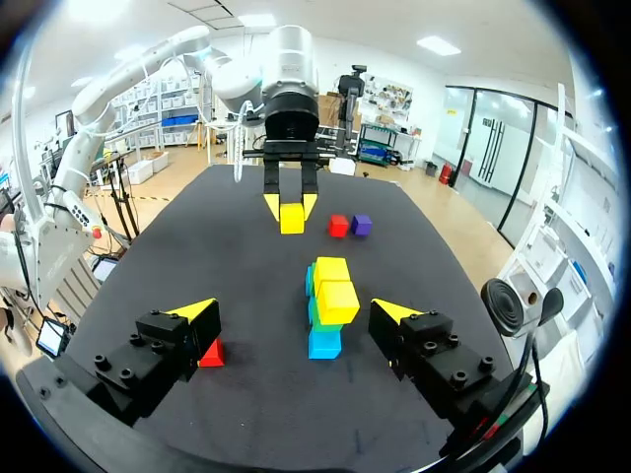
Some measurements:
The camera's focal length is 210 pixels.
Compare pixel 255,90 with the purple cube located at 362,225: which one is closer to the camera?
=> pixel 255,90
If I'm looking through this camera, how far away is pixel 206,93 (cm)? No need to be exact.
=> 312 centimeters
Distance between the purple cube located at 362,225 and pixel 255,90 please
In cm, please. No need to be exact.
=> 32 centimeters
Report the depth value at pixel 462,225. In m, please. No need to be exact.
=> 2.12 meters
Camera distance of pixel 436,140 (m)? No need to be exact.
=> 3.71 meters
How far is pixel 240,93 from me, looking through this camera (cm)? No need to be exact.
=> 28 centimeters
